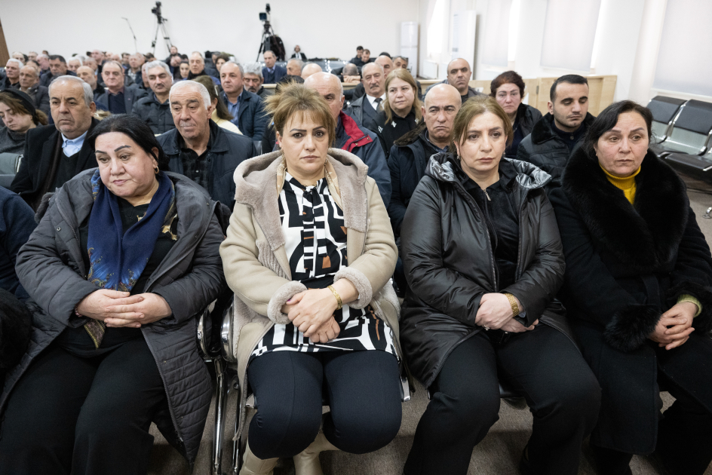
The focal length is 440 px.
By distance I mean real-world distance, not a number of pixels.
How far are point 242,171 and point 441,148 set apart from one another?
4.37 feet

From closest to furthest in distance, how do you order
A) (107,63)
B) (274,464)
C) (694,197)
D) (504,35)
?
(274,464), (694,197), (107,63), (504,35)

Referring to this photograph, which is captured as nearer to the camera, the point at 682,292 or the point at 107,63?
the point at 682,292

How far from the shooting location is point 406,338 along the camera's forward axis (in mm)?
1539

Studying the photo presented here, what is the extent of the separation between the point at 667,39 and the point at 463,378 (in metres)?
5.17

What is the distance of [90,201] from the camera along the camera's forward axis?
1549mm

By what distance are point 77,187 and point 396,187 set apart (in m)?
1.49

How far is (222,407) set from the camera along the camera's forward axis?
4.96 ft

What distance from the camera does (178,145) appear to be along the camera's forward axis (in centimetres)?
237

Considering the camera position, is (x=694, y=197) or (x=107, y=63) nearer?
(x=694, y=197)

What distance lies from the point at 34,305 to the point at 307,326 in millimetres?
972

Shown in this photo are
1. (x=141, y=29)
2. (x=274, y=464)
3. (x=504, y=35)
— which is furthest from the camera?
(x=141, y=29)

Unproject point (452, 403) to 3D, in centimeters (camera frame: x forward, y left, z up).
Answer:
(130, -29, -49)

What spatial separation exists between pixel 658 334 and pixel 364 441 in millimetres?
979

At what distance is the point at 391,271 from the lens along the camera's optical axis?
1.53 m

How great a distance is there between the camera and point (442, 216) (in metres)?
1.58

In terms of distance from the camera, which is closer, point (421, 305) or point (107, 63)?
point (421, 305)

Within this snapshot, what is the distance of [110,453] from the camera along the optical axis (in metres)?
1.24

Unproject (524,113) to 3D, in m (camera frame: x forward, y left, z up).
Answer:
(3.46, -1.32, 0.97)

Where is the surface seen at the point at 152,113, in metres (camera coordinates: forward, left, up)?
(4.22, 1.94, 1.18)

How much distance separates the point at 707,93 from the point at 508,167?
415cm

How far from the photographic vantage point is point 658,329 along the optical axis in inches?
55.0

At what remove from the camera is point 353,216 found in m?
1.53
